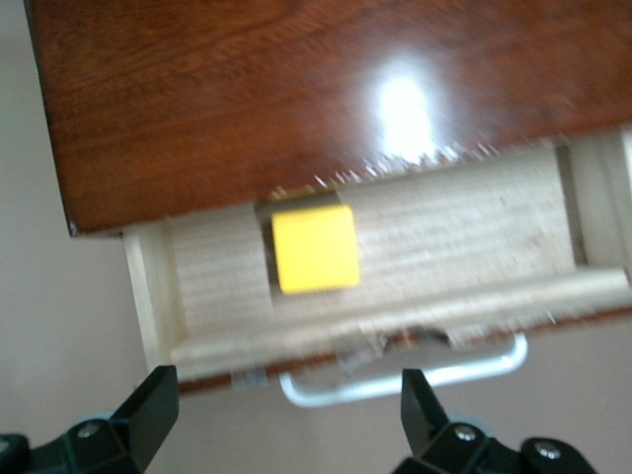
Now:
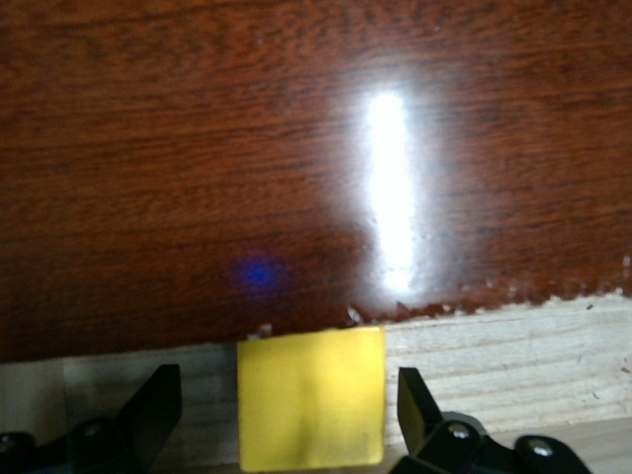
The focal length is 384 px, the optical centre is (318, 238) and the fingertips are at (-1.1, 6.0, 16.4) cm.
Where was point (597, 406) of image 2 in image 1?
[518, 269]
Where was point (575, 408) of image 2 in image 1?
[502, 272]
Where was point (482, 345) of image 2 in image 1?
[430, 232]
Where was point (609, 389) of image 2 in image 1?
[525, 258]
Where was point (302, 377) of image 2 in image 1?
[308, 236]
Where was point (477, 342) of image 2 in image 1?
[427, 230]
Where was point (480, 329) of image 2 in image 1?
[427, 221]
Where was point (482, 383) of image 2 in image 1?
[434, 258]
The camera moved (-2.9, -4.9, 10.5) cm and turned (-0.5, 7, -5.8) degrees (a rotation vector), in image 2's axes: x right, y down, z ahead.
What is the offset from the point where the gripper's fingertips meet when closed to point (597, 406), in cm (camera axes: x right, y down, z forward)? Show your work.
Match in image 1: (518, 269)
Lens distortion: small
Corrected for the turn = (518, 269) rotated by (0.5, -7, 5.8) degrees = (458, 281)
Shift in x = 458 − 597 = -139 px
Pixels from centre = 458 − 318 = 140 px
Depth = (focal length × move right − pixels from centre × move ahead) ÷ shift = (384 × (-2.9) − 140 × 10.5) ÷ (-139) = (-1113.6 − 1470) ÷ (-139) = -2583.6 ÷ (-139) = 18.6 cm
Right of the camera ≈ 13.7 cm
Down from the camera ≈ 8.2 cm
From the fingertips = (right, down, depth) − fingertips = (13.7, 8.2, 18.6) − (-1.1, 6.0, 16.4) = (14.8, 2.2, 2.2) cm
Between the fingers? no
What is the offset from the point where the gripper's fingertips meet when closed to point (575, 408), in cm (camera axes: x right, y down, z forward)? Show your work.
Match in image 1: (502, 272)
Lens distortion: small
Corrected for the turn = (502, 272) rotated by (0.5, -7, 5.8) degrees = (443, 282)
Shift in x = 443 − 575 = -132 px
Pixels from centre = 443 − 318 = 125 px
Depth = (focal length × move right − pixels from centre × move ahead) ÷ shift = (384 × (-2.9) − 125 × 10.5) ÷ (-132) = (-1113.6 − 1312.5) ÷ (-132) = -2426.1 ÷ (-132) = 18.4 cm
Right of the camera ≈ 12.5 cm
Down from the camera ≈ 8.2 cm
From the fingertips = (right, down, depth) − fingertips = (12.5, 8.2, 18.4) − (-1.1, 6.0, 16.4) = (13.6, 2.2, 2.0) cm
Between the fingers? no
